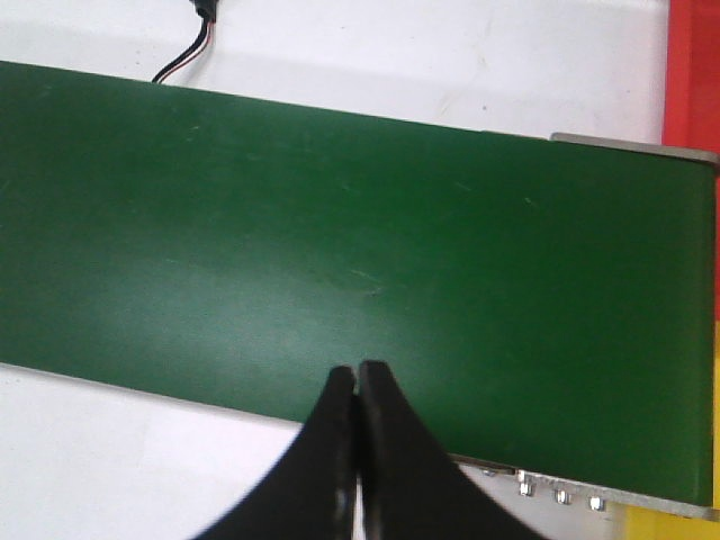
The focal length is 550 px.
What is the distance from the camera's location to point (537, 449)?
0.733 feet

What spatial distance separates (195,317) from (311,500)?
7.48 inches

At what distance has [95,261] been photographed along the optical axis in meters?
0.257

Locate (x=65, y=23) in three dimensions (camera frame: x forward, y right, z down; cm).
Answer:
(38.8, -20.2, -16.3)

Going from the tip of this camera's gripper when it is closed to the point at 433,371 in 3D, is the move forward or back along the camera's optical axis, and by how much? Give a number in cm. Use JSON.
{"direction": "forward", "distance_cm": 11.8}

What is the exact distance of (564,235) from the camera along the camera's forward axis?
0.822ft

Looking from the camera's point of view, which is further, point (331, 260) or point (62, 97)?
point (62, 97)

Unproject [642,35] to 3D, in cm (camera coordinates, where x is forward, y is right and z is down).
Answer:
(36.4, 18.6, -14.4)

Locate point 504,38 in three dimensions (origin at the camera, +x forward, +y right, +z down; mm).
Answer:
(368, 98, -144)

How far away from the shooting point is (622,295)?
0.793 ft

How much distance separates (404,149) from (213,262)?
10.5cm

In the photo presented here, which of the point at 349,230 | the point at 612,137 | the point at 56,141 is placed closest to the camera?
the point at 349,230

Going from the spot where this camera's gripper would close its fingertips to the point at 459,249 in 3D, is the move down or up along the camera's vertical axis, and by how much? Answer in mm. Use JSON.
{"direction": "up", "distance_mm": 36}

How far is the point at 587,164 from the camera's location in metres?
0.260

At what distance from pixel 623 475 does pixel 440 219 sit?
0.418ft

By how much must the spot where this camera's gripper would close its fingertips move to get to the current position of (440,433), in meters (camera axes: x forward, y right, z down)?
(0.110, 0.031, 0.040)

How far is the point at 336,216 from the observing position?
25.8 cm

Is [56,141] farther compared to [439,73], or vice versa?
[439,73]

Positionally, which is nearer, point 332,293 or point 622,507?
point 332,293

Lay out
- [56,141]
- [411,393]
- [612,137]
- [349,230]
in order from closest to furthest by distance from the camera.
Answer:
[411,393] → [349,230] → [56,141] → [612,137]

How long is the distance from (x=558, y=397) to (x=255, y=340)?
13.0 cm

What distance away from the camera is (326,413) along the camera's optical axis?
0.091 m

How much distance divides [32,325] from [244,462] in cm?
12.4

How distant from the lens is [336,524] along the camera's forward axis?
63 mm

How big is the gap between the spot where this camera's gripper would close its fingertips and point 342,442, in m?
0.034

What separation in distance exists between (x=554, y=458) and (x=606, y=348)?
5.1cm

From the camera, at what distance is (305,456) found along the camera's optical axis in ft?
0.259
